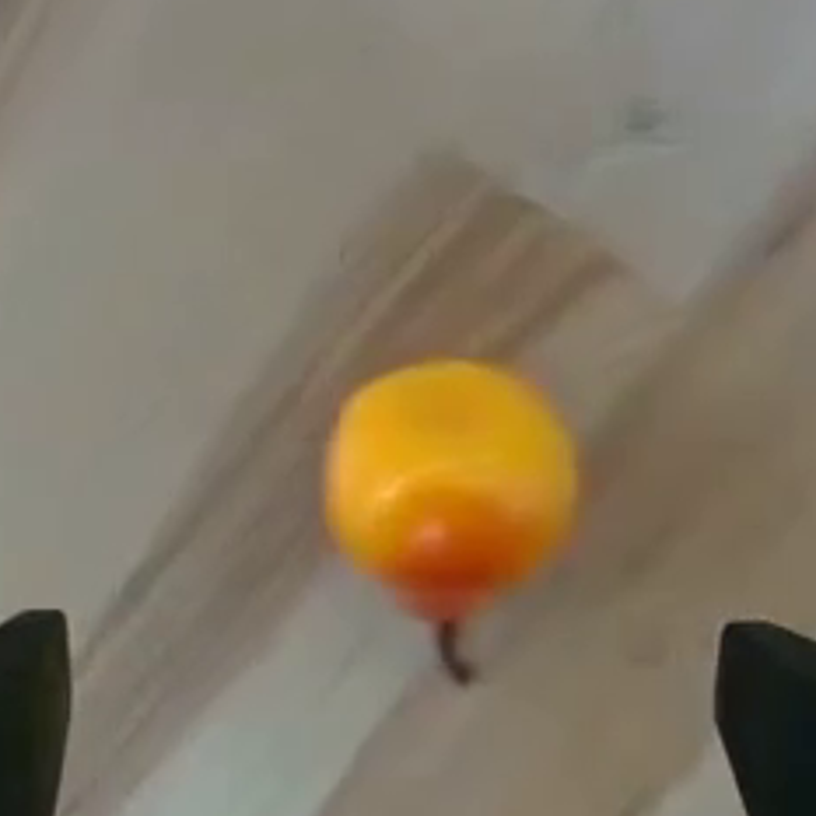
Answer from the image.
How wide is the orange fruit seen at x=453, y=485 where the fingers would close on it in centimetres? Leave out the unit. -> 3.0
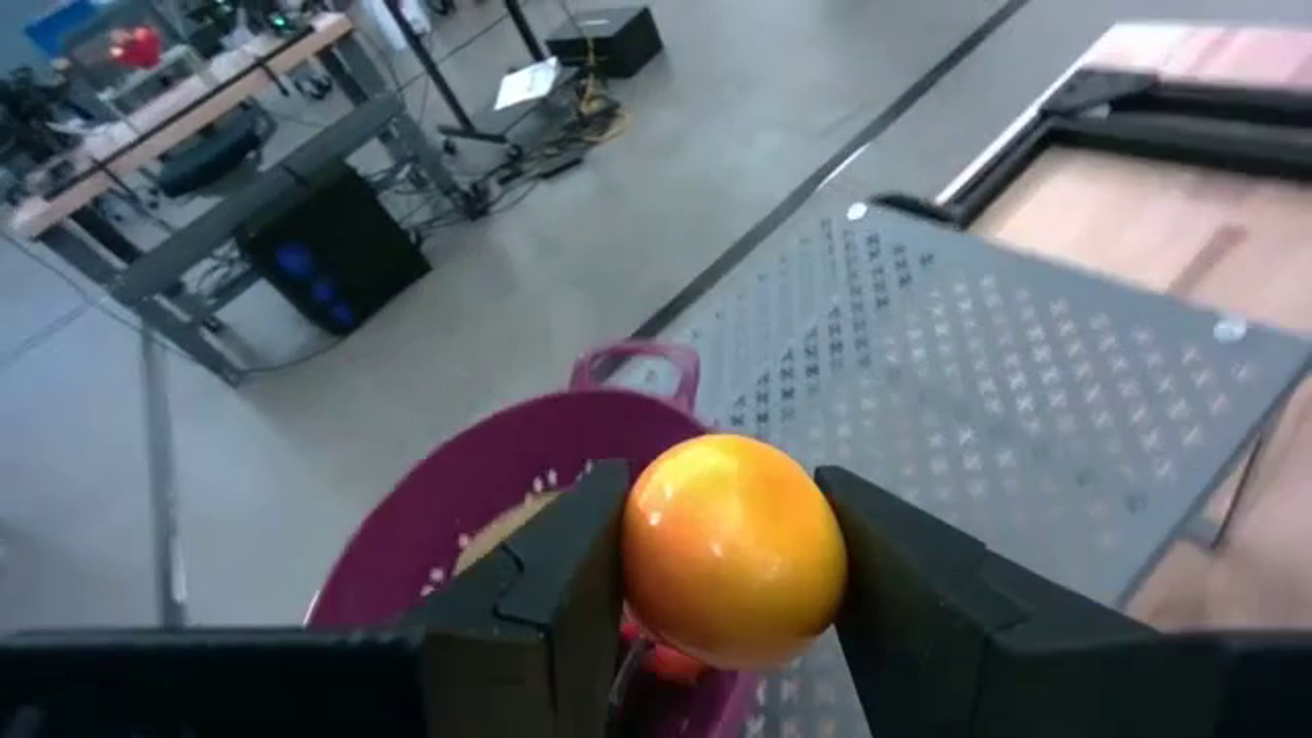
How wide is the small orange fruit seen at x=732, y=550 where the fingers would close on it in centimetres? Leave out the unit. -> 2.8
